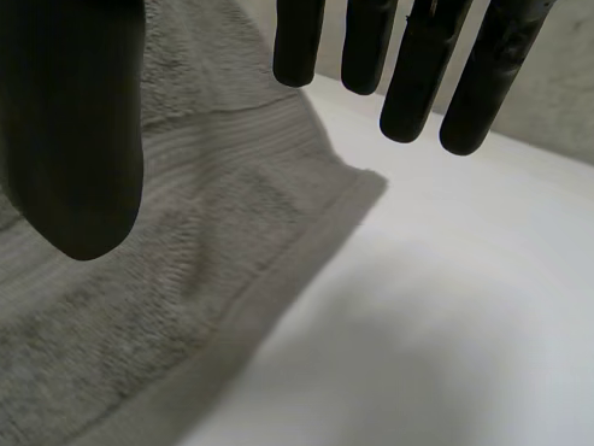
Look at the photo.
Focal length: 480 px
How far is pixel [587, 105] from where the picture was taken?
It's about 57.7 cm away.

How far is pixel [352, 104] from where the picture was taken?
It's about 62.7 cm away.

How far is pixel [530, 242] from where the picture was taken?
It's about 39.2 cm away.

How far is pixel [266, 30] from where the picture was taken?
It's about 84.3 cm away.

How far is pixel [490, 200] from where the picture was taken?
It's about 44.5 cm away.

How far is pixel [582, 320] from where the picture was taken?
It's about 32.0 cm away.

